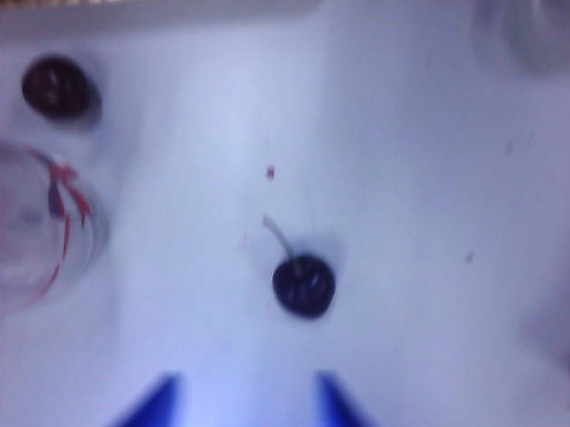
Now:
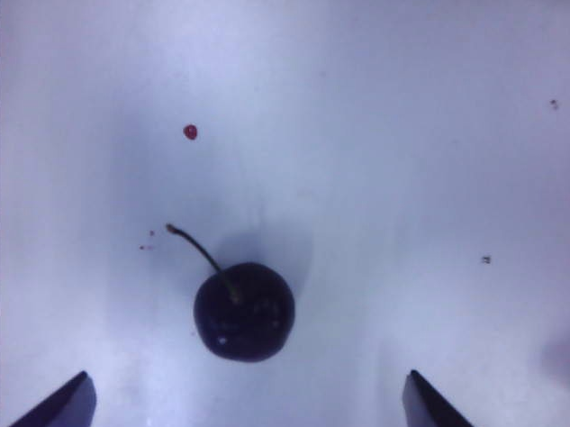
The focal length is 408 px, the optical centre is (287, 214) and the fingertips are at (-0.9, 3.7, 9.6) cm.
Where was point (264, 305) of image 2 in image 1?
[316, 278]
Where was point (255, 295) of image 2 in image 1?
[311, 270]
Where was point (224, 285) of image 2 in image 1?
[292, 264]
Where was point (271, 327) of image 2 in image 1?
[320, 292]
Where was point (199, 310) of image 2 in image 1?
[276, 280]
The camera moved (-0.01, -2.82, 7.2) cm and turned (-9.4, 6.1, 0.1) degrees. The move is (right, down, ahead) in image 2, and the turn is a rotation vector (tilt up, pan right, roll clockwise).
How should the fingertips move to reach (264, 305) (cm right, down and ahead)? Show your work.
In image 1: (316, 278)
Lens distortion: small
Without the rotation = (316, 278) rotated by (9.4, -6.1, -0.1) degrees = (272, 210)
Shift in y = 210 - 305 = -95 px
Pixels from centre = 210 - 214 = -4 px
Depth = (focal length * move down - pixels from centre * move ahead) / shift = (408 * (-2.82) - (-4) * 7.2) / (-95) = (-1150.56 - (-28.8)) / (-95) = -1121.76 / (-95) = 11.8 cm
Right of the camera = (x - centre x) * depth / focal length = (264 - 287) * 11.8 / 408 = -0.7 cm
Down from the camera = (y - centre y) * depth / focal length = (305 - 214) * 11.8 / 408 = 2.6 cm
Offset = (right, down, depth) - fingertips = (-0.7, 2.6, 11.8) - (-0.9, 3.7, 9.6) = (0.2, -1.1, 2.2) cm
Between the fingers? no
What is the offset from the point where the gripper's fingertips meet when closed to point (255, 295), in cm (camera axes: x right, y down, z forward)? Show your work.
In image 1: (311, 270)
Lens distortion: small
Without the rotation = (311, 270) rotated by (9.4, -6.1, -0.1) degrees = (267, 203)
Shift in y = 203 - 295 = -92 px
Pixels from centre = 203 - 214 = -11 px
Depth = (focal length * move down - pixels from centre * move ahead) / shift = (408 * (-2.82) - (-11) * 7.2) / (-92) = (-1150.56 - (-79.2)) / (-92) = -1071.36 / (-92) = 11.6 cm
Right of the camera = (x - centre x) * depth / focal length = (255 - 287) * 11.6 / 408 = -0.9 cm
Down from the camera = (y - centre y) * depth / focal length = (295 - 214) * 11.6 / 408 = 2.3 cm
Offset = (right, down, depth) - fingertips = (-0.9, 2.3, 11.6) - (-0.9, 3.7, 9.6) = (0.0, -1.4, 2.0) cm
Between the fingers? no
